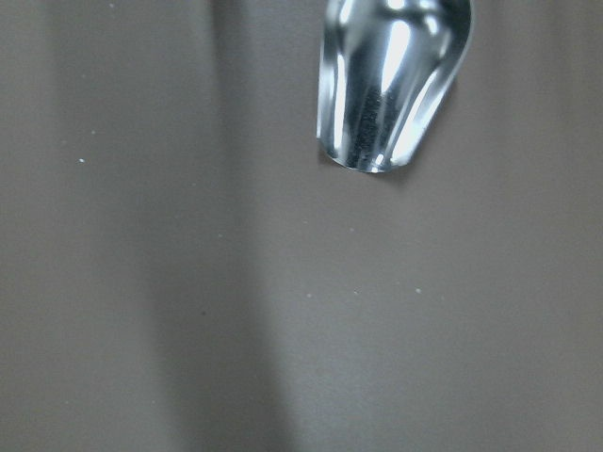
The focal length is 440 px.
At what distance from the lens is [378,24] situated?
30.6 centimetres

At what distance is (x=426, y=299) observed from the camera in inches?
13.34

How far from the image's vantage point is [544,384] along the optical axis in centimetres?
34.2

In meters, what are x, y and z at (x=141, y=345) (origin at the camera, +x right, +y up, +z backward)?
(-0.127, -0.095, -0.343)

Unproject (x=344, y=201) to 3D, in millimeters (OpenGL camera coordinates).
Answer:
(32, 17, -335)

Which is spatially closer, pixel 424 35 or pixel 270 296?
pixel 424 35

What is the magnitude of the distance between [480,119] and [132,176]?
26.9 cm

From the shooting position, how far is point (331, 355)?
34.2 cm

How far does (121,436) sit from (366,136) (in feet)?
1.00

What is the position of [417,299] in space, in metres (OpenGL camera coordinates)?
(0.090, -0.059, -0.339)

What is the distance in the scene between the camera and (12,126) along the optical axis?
0.33m

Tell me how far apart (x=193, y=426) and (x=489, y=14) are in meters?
0.39

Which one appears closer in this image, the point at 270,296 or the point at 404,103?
the point at 404,103

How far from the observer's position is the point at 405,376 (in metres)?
0.34

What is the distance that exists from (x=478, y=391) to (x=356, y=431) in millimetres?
101

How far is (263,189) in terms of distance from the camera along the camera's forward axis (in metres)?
0.34

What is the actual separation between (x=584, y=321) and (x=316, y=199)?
230 mm

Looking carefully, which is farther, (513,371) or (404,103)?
(513,371)

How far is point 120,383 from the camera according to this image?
345mm

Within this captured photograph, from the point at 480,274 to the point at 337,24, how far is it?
0.21 metres

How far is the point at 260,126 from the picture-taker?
1.090 feet
